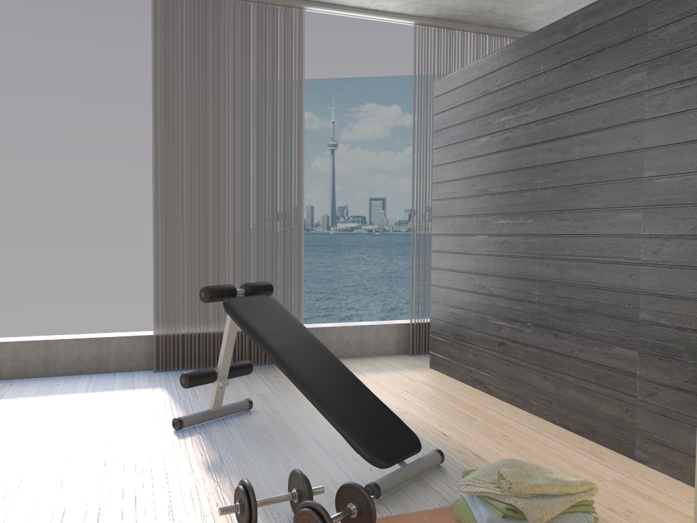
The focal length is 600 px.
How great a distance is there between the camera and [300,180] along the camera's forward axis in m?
4.65

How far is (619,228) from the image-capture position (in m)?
2.79

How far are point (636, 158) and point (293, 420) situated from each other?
2135 mm

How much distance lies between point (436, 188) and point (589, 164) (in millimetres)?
1579

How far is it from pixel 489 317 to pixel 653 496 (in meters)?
1.59

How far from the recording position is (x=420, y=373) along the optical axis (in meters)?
4.39

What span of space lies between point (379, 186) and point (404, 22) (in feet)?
95.3

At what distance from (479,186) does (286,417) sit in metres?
1.89

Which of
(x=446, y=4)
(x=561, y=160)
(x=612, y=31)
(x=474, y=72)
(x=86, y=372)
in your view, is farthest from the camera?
(x=446, y=4)

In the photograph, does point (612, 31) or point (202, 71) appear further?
point (202, 71)

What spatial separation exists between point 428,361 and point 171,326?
1991 mm

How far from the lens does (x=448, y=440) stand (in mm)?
2967

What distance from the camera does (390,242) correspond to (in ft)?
111

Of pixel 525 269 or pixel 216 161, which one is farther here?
pixel 216 161

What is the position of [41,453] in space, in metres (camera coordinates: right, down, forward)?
(-1.40, 0.87, 2.75)

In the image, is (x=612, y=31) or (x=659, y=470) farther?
(x=612, y=31)

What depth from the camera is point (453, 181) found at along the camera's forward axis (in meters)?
4.22

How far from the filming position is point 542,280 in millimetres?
3320

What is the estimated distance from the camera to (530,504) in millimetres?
1902

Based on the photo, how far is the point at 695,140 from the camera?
2.42 metres

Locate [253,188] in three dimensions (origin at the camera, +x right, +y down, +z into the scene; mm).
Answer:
(-711, -543, 4521)

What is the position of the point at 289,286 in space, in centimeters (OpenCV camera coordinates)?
(-45, 19, 465)

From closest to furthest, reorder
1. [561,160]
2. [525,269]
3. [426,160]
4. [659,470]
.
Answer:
1. [659,470]
2. [561,160]
3. [525,269]
4. [426,160]
